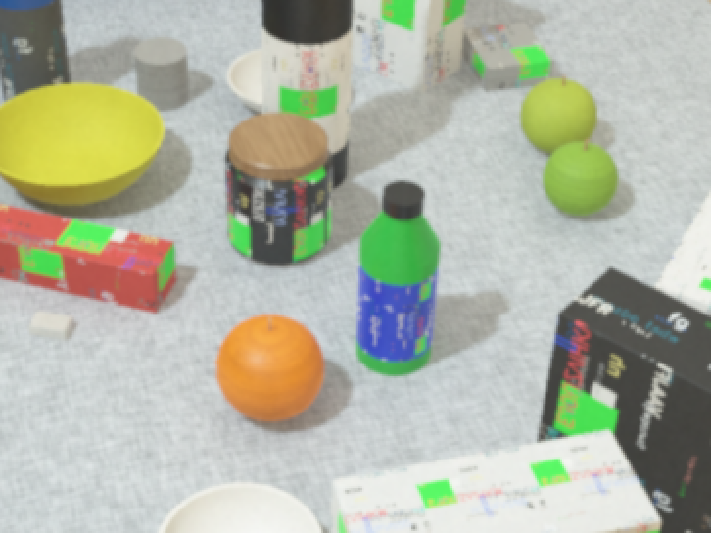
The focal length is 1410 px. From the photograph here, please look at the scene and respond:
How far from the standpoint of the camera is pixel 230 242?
3.870 feet

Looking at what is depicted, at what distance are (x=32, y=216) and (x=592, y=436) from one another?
23.11 inches

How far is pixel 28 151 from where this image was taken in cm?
126.4

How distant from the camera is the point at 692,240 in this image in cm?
111.3

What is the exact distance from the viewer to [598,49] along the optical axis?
146.0cm

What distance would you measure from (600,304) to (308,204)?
37.2 cm

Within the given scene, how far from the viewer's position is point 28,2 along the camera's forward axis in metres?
1.247

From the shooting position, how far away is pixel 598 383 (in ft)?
2.670

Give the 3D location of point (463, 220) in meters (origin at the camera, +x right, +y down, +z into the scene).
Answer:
(0.093, -0.040, 1.226)

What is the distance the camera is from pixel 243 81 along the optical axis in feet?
4.488

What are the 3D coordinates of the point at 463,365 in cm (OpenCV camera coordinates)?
(8.3, 7.6, 108.2)

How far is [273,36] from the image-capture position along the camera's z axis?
115.9 centimetres

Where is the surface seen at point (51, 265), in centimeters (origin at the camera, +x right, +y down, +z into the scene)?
(-24.0, -0.1, 111.7)

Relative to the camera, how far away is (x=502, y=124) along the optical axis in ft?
4.416
